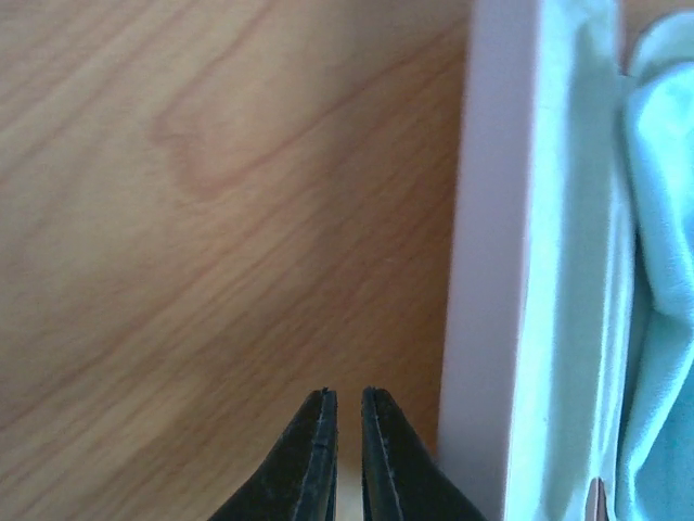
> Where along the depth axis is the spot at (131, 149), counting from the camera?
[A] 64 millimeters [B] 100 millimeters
B
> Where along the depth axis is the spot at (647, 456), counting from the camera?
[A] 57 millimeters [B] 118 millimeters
B
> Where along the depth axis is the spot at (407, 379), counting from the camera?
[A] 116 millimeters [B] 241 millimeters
A
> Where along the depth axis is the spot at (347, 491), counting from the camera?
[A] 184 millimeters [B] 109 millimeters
B
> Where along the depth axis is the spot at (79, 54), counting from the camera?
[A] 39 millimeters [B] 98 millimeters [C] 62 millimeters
B
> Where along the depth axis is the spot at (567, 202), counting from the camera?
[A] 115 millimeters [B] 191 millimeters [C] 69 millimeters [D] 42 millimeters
A
